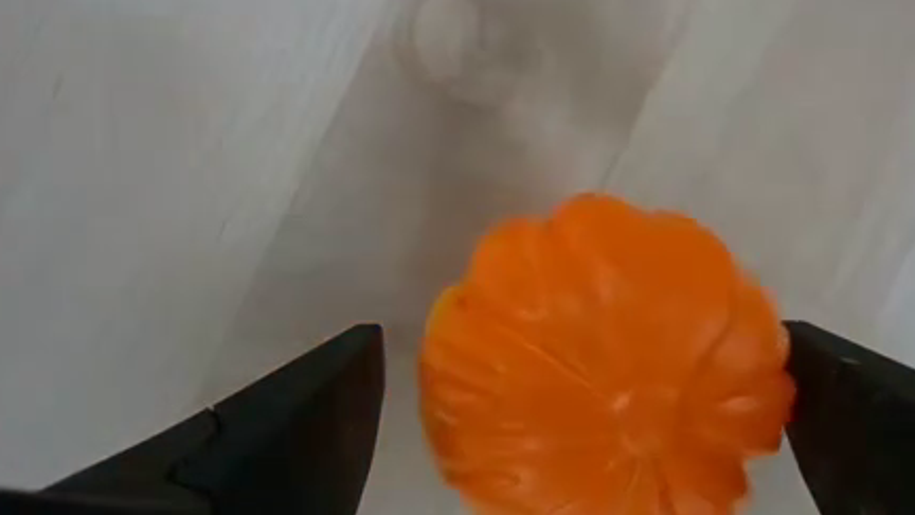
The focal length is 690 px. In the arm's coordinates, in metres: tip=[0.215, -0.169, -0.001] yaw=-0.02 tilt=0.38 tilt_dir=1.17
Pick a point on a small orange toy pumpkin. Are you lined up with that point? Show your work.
Small orange toy pumpkin: pixel (604, 382)
Where the gripper would land: (563, 353)
Offset right in the picture ≈ 0.000 m
Offset up in the picture ≈ 0.000 m
Picture right, in the arm's axes = (cos(yaw), sin(yaw)) = (cos(-0.02), sin(-0.02)) = (1.000, -0.020)
Picture up, in the arm's axes = (-sin(yaw), cos(yaw)) = (0.020, 1.000)
Move = offset right * picture right + offset up * picture up = 0.000 * (1.000, -0.020) + 0.000 * (0.020, 1.000) = (0.000, 0.000) m
New position = tip + move = (0.215, -0.169) + (0.000, 0.000) = (0.215, -0.169) m
Length of the move = sqrt(0.000^2 + 0.000^2) = 0.000 m
Lined up (within 0.02 m)? 0.000 < 0.02, so yes
